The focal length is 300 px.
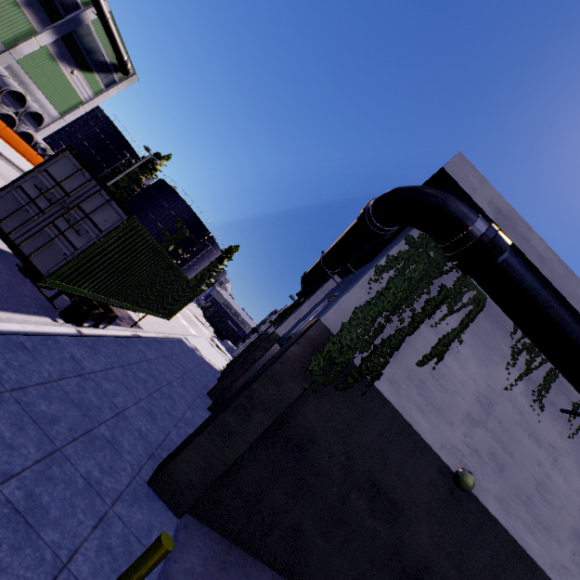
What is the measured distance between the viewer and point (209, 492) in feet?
21.4

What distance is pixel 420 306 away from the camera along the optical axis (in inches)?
316

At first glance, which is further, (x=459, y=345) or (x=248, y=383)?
(x=459, y=345)

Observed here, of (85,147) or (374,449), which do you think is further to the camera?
(85,147)

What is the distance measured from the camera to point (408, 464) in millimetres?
7293

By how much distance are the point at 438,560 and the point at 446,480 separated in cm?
177

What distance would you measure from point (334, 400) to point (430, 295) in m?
3.83

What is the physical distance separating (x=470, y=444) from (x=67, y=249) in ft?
35.3

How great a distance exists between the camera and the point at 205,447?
6202 millimetres

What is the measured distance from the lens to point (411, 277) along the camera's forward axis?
7.42 metres

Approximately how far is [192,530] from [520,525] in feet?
26.1

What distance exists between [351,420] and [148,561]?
5067mm

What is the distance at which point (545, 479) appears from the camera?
7.77 meters

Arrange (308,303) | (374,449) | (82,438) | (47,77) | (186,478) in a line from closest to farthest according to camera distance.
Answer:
(82,438) → (186,478) → (374,449) → (308,303) → (47,77)

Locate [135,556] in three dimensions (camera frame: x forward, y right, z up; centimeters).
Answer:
(441, -232, -399)

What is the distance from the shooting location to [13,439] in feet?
13.7

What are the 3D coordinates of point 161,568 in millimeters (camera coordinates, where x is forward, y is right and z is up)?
(4648, -2035, -4390)

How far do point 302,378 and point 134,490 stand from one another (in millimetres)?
3822

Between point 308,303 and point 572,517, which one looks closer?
point 572,517

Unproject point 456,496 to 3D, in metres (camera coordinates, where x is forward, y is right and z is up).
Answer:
(7.35, 4.10, -5.09)

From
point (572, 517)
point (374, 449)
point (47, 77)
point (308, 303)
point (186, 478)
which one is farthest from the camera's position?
point (47, 77)

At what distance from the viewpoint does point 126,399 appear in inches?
311

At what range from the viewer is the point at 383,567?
682cm
